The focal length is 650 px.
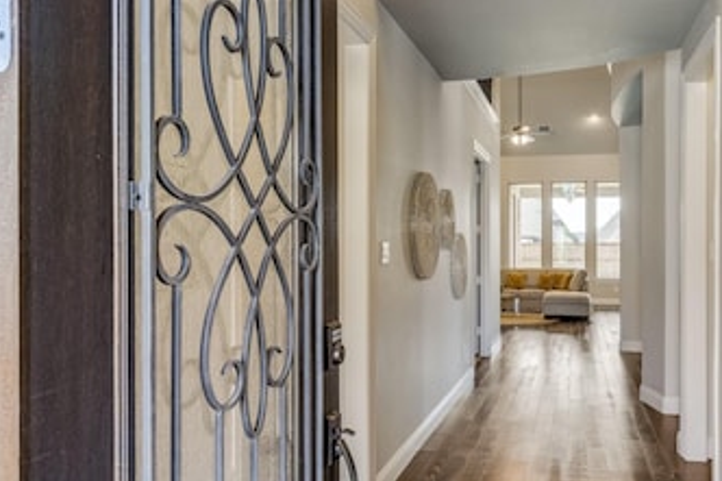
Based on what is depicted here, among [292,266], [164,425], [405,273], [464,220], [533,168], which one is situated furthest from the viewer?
[533,168]

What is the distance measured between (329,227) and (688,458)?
3.17 metres

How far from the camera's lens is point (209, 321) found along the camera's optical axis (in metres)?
1.13

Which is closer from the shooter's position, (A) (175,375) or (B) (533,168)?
(A) (175,375)

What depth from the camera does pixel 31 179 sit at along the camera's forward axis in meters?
0.73

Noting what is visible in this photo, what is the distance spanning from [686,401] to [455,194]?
91.5 inches

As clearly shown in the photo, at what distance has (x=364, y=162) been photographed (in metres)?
3.14

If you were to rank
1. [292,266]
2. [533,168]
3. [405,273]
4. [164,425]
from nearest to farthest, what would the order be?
1. [164,425]
2. [292,266]
3. [405,273]
4. [533,168]

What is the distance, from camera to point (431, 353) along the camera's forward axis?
435 centimetres

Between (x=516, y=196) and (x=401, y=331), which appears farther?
(x=516, y=196)

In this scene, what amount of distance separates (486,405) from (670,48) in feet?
9.49

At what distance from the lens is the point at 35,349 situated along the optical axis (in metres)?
0.74

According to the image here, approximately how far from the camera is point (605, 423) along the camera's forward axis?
4.34 m

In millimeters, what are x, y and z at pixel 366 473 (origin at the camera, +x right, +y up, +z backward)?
(43, -1106, -3108)

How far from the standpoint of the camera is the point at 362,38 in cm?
309

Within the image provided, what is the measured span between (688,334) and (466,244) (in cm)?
232

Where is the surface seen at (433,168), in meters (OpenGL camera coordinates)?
(0.52, 0.49, -4.41)

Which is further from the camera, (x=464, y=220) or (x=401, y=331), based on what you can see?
(x=464, y=220)

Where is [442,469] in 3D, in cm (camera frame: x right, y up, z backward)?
(48, -130, -364)

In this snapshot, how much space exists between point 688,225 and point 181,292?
327 cm

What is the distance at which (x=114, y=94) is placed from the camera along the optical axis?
0.86 metres

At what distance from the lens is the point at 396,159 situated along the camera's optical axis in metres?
3.59

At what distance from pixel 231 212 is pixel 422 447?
3186mm
